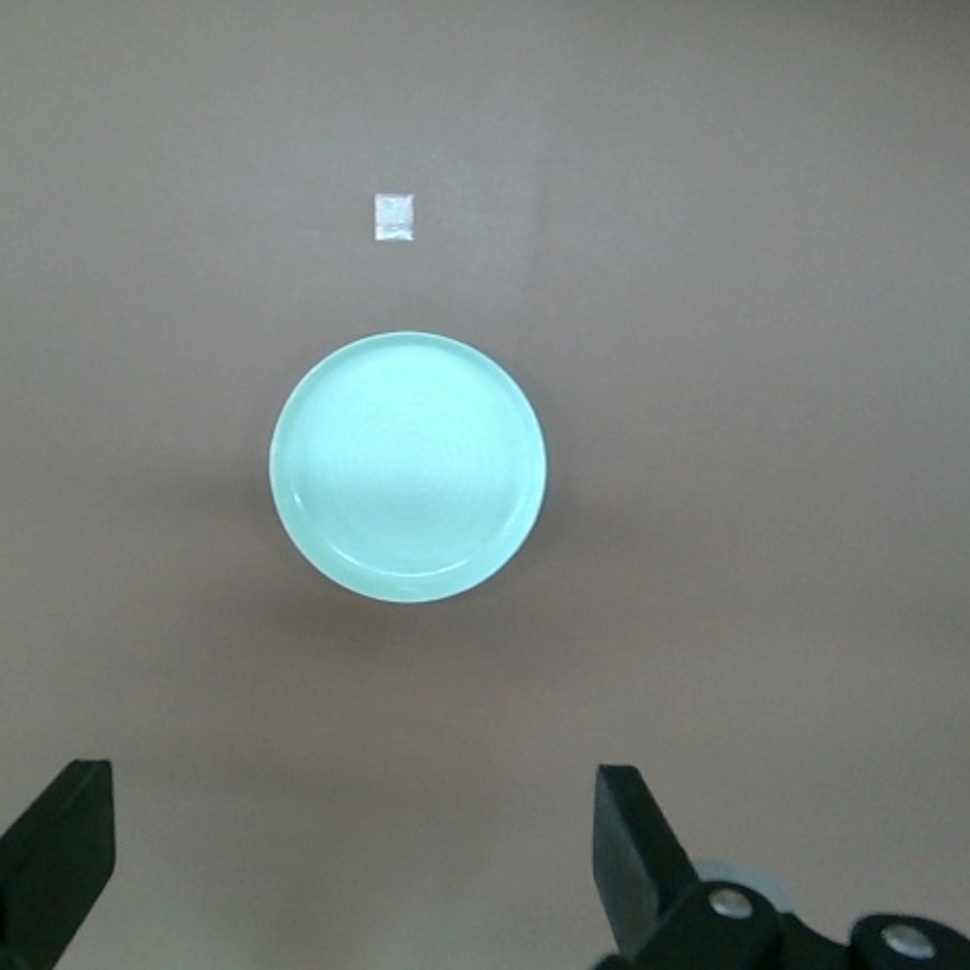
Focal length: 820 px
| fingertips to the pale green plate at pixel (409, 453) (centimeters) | 41 |
